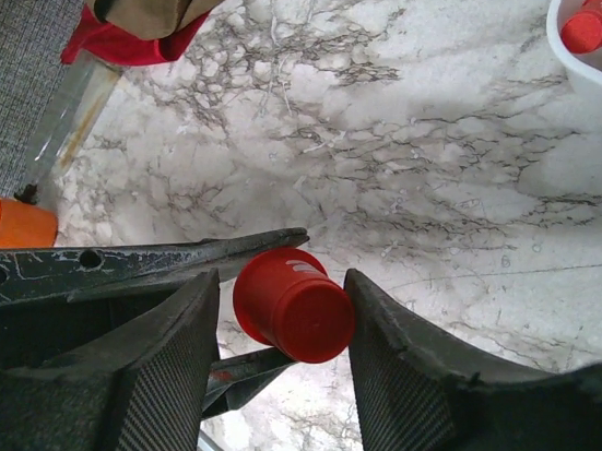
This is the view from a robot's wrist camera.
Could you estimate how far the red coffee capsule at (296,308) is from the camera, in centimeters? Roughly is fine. 12
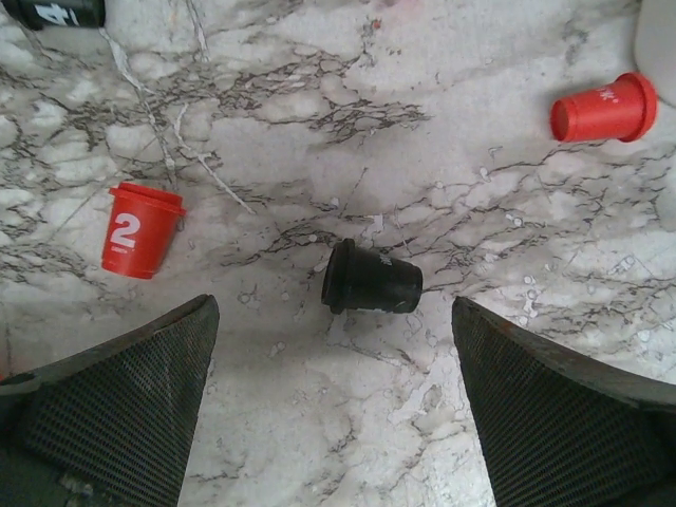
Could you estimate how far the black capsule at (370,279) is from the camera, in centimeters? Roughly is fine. 19
